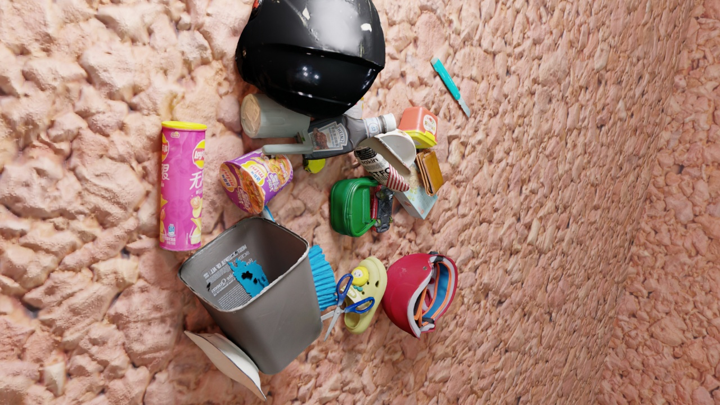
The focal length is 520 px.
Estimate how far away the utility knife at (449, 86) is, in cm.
133.0
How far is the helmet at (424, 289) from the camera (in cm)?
131.7
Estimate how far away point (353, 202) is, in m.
1.123
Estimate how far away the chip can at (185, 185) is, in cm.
86.8
